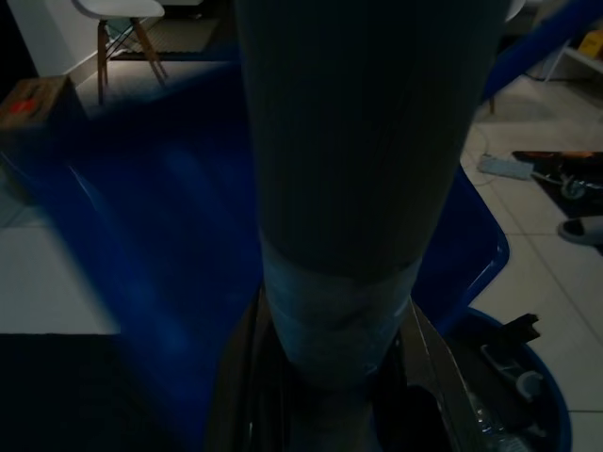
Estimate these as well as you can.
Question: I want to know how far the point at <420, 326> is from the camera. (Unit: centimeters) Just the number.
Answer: 7.4

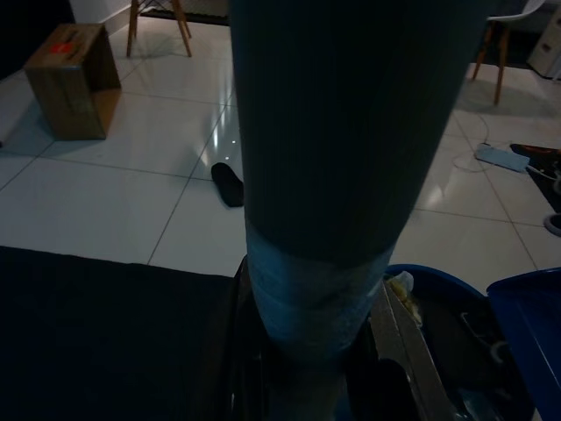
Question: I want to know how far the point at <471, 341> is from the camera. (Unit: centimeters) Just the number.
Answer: 59.4

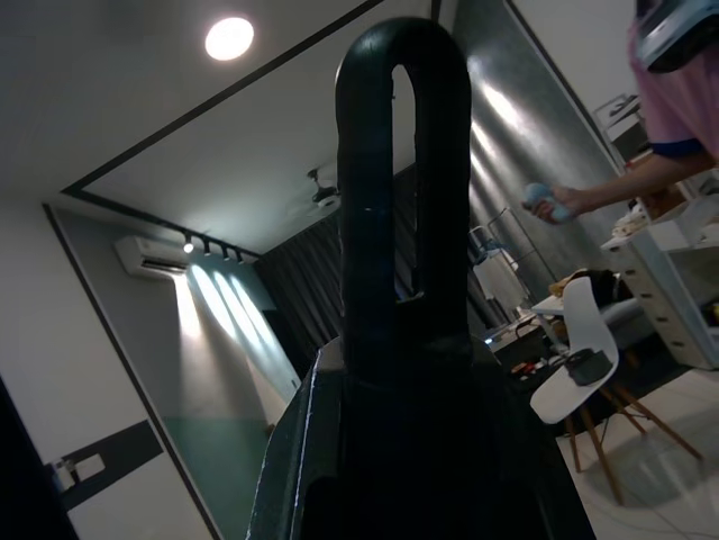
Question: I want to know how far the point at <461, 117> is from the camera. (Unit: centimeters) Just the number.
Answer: 7.1

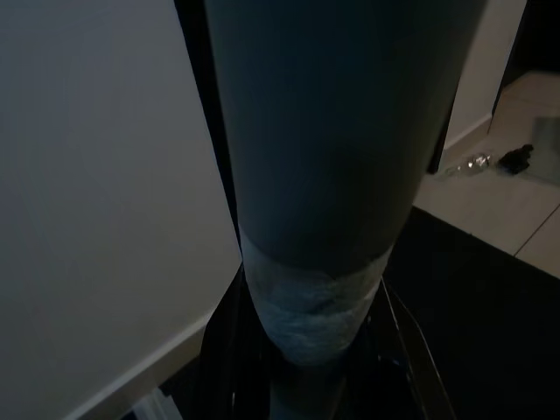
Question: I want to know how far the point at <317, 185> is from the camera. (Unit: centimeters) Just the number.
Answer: 6.0

